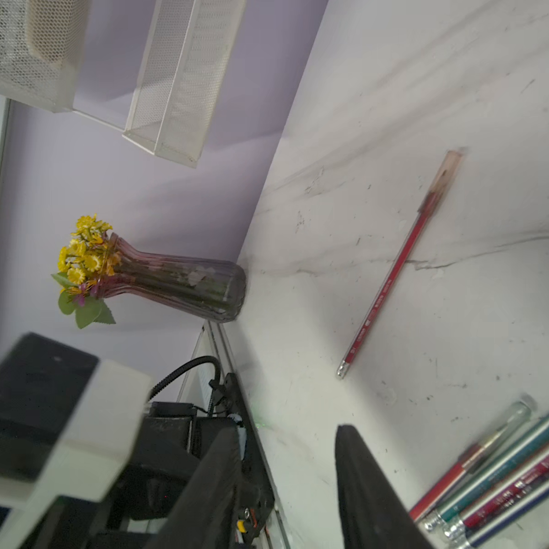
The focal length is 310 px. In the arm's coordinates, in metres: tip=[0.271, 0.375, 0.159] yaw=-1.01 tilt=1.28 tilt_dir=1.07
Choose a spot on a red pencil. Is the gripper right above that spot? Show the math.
Red pencil: at (446, 174)
Going straight down, the gripper lands at: (519, 452)
Error right in the image ≈ 0.013 m, after correcting for the viewing angle (in raw pixels, the point is left of the landing spot)
Error up in the image ≈ 0.170 m
Image right, in the arm's axes = (cos(yaw), sin(yaw)) = (cos(-1.01), sin(-1.01)) = (0.532, -0.847)
Image up, in the arm's axes = (-sin(yaw), cos(yaw)) = (0.847, 0.532)
Move = error right × image right + error up × image up = 0.013 × (0.532, -0.847) + 0.170 × (0.847, 0.532) = (0.151, 0.079) m
New position = tip + move = (0.271, 0.375) + (0.151, 0.079) = (0.422, 0.454) m
Distance to move = √(0.151² + 0.079²) = 0.170 m
Lined up (within 0.02 m)? 0.170 ≥ 0.02, so no
